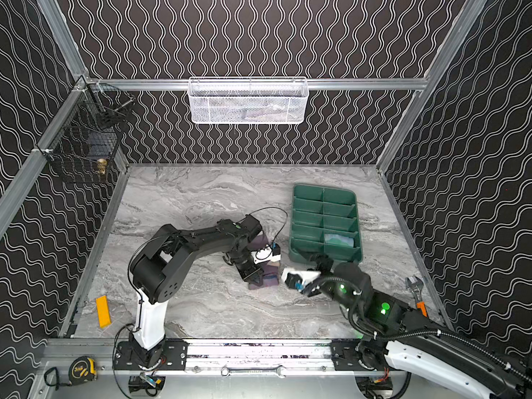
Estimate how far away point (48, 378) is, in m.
0.727
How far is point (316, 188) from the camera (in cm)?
105.3
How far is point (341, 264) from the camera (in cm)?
59.3
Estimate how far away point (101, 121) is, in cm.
93.7
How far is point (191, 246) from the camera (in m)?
0.519
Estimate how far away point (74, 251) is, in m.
0.917
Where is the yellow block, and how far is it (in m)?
(103, 304), 0.850 m
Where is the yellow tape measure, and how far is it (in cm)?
(83, 368), 71.1 cm
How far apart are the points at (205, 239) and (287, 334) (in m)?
0.443
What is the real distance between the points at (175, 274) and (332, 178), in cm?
89.5
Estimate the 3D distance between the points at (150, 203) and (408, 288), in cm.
97.1
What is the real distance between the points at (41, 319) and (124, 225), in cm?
37.7
